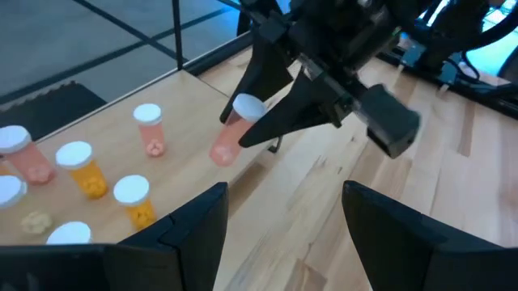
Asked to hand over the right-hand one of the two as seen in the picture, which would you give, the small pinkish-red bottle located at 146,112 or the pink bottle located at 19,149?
the small pinkish-red bottle
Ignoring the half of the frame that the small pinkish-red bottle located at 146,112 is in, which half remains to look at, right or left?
right
